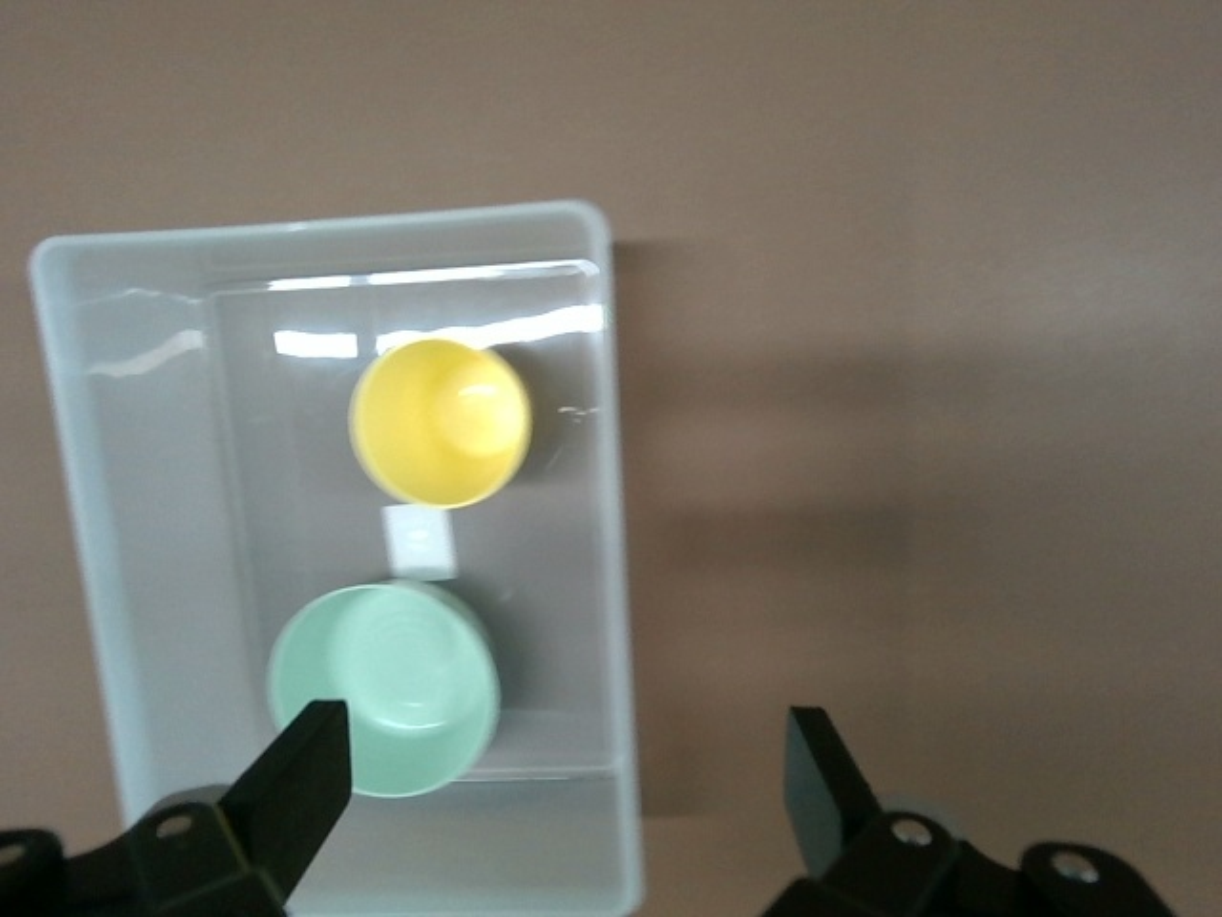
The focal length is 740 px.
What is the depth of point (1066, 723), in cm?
42.2
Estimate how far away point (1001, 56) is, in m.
0.371
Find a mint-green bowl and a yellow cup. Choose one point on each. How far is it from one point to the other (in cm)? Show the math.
Mint-green bowl: at (396, 648), depth ≈ 43.3 cm
Yellow cup: at (440, 419), depth ≈ 39.7 cm
Gap in the image plane ≈ 13.7 cm
Depth gap = 43.3 − 39.7 = 3.6 cm
Distance = √(gap in the image plane² + depth gap²) = √(13.7² + 3.6²) = 14.2 cm
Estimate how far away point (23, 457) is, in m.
0.424
